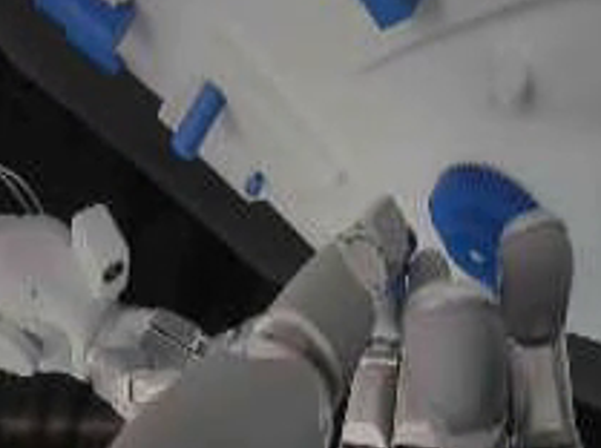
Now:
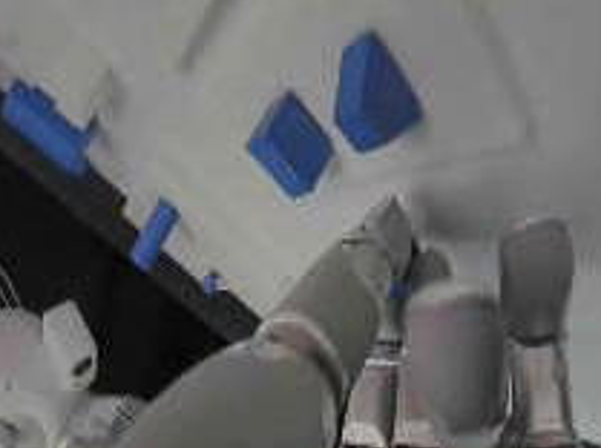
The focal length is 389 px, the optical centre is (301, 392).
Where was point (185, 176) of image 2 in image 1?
[237, 48]
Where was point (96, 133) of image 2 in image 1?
[134, 18]
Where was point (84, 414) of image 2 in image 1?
[113, 326]
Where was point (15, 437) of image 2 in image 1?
[40, 350]
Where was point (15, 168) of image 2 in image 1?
[42, 89]
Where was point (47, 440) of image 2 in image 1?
[74, 353]
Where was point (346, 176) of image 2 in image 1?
[440, 17]
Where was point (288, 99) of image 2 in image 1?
out of view
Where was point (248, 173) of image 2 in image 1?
[314, 33]
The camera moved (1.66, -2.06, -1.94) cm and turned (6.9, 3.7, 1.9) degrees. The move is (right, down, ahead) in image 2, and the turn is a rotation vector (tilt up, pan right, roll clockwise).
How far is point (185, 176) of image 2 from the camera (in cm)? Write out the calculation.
Match in image 1: (237, 48)
Lens distortion: too large to triangulate
Depth by eye ≈ 19.6 cm
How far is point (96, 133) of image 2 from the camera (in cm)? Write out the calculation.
Match in image 1: (134, 18)
Lens distortion: too large to triangulate
Depth by eye ≈ 22.0 cm
